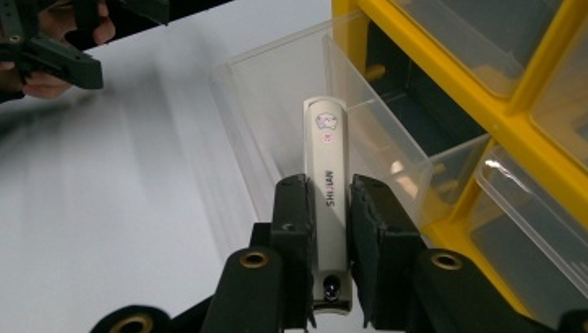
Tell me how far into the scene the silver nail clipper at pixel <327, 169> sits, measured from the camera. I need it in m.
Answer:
roughly 0.092m
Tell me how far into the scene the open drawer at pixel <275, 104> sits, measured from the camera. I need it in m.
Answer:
roughly 0.243m
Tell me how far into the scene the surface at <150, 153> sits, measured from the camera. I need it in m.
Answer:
roughly 0.318m
